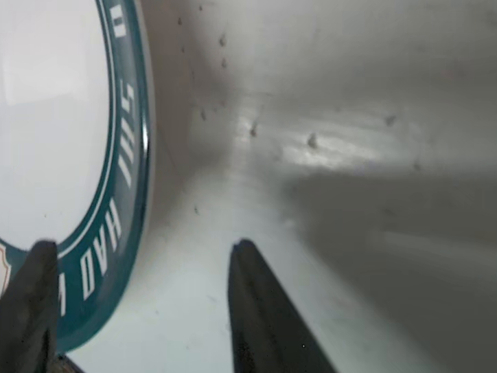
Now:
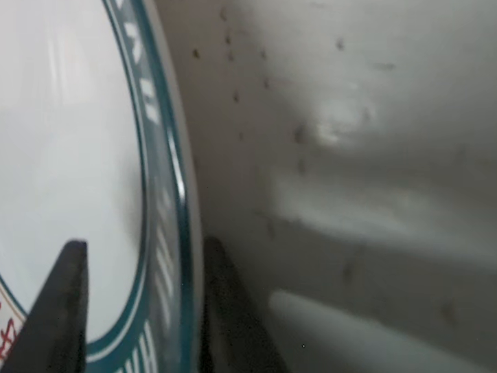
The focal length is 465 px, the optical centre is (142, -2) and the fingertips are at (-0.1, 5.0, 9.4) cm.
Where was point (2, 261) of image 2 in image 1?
out of view
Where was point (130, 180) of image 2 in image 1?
[99, 97]
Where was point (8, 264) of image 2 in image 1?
out of view
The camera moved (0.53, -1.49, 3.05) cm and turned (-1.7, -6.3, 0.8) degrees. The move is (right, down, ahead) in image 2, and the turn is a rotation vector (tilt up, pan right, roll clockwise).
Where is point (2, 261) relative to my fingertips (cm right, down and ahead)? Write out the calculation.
Same point in image 1: out of view, so can't triangulate
Estimated depth ~ 16.6 cm
Right of the camera ~ -5.0 cm
Down from the camera ~ 8.8 cm
From the fingertips = (right, down, depth) - fingertips = (-5.0, 8.8, 16.6) - (-0.1, 5.0, 9.4) = (-4.9, 3.8, 7.2) cm
If I closed now, would that point be between the fingertips? no
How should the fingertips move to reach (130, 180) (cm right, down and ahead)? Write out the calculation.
Same point in image 1: (99, 97)
Lens distortion: small
Without the rotation = (99, 97) rotated by (1.7, 6.3, -0.8) degrees = (152, 83)
Disparity in y = 83 - 180 = -97 px
Pixels from centre = 83 - (-2) = 85 px
Depth = (focal length * move down - pixels from centre * move ahead) / disparity = (465 * (-1.49) - 85 * 3.05) / (-97) = (-692.85 - 259.25) / (-97) = -952.1 / (-97) = 9.8 cm
Right of the camera ~ -0.3 cm
Down from the camera ~ 3.6 cm
From the fingertips = (right, down, depth) - fingertips = (-0.3, 3.6, 9.8) - (-0.1, 5.0, 9.4) = (-0.2, -1.4, 0.4) cm
If I closed now, would that point be between the fingertips? maybe
